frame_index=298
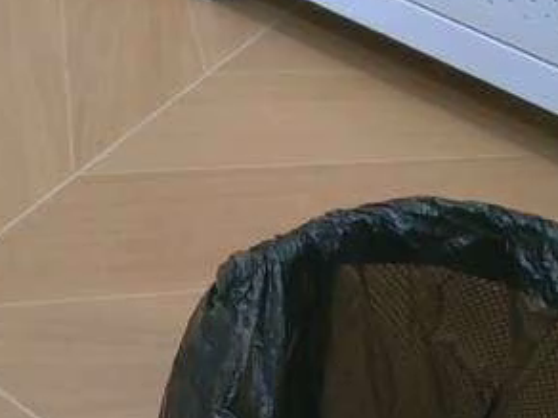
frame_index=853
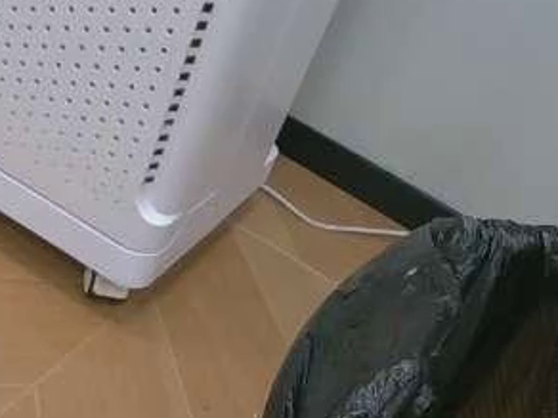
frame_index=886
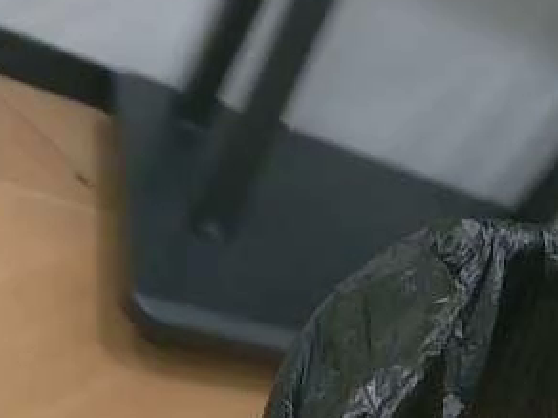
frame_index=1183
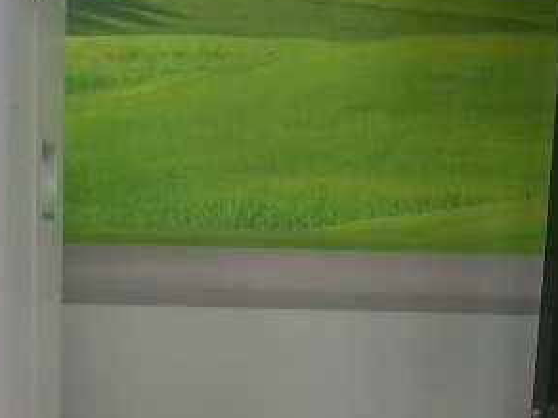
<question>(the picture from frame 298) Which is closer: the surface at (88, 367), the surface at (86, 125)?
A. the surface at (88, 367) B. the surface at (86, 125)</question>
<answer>A</answer>
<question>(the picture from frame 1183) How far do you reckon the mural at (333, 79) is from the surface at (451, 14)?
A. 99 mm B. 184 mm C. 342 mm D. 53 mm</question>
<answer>B</answer>
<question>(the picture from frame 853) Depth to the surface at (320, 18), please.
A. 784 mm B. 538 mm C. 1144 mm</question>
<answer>A</answer>
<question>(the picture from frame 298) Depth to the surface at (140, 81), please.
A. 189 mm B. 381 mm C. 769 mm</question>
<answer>C</answer>
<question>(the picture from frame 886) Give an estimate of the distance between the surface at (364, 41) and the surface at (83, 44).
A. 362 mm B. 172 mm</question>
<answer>A</answer>
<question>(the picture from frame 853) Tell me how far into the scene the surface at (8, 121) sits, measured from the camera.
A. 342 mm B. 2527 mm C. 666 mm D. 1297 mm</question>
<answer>C</answer>
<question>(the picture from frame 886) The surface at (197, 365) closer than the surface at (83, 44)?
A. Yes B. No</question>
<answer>A</answer>
